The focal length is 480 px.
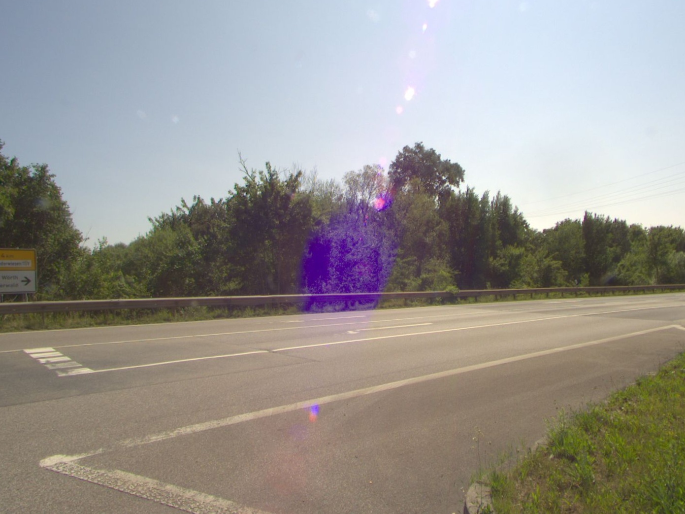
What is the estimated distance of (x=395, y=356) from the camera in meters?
9.26

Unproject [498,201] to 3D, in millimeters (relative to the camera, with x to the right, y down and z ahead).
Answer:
(19460, -6589, 60382)

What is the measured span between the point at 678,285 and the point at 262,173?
4396 centimetres

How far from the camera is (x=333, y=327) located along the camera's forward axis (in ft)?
48.4

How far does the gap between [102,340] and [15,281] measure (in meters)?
5.25

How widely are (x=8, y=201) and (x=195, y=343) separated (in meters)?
11.6

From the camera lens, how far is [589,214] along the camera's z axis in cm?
6669

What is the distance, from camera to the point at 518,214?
60760mm

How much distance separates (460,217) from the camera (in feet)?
176

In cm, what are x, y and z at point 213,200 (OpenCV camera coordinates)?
(-1184, -498, 4472)

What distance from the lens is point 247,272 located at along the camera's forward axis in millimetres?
25279

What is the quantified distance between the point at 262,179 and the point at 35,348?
13.9 m

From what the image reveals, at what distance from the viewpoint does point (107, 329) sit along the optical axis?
45.2ft

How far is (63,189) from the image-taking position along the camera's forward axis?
73.0ft

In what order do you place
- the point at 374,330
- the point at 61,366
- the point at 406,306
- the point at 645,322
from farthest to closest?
1. the point at 406,306
2. the point at 645,322
3. the point at 374,330
4. the point at 61,366

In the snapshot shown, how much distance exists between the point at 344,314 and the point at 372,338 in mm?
7688

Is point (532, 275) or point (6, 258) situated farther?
point (532, 275)

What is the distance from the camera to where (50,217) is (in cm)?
2016

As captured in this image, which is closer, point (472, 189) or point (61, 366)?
point (61, 366)

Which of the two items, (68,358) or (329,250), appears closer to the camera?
(68,358)

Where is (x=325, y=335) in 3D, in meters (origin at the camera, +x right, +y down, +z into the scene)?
(-0.45, 2.01, 12.77)

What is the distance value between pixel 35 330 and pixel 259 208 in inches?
450

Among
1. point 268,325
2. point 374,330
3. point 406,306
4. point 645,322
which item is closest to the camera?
point 374,330
